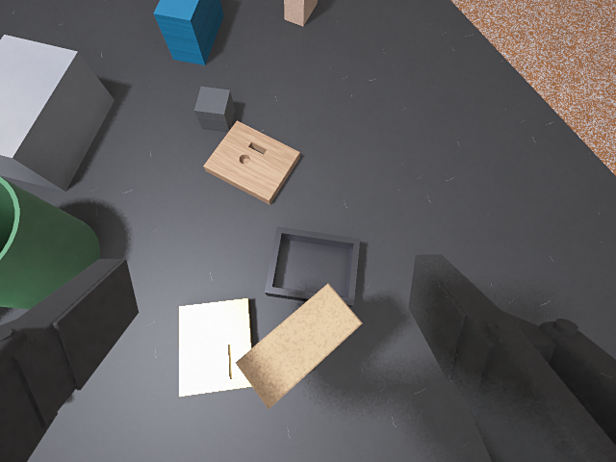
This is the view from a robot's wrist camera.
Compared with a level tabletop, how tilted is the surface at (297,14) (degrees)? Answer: 90
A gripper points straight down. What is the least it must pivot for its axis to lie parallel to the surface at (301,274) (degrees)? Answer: 90
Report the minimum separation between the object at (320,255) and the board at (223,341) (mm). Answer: 16
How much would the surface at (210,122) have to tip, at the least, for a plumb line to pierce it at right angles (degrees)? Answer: 90
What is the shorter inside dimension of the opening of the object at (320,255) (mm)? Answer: 49
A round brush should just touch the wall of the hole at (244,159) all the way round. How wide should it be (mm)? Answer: 11
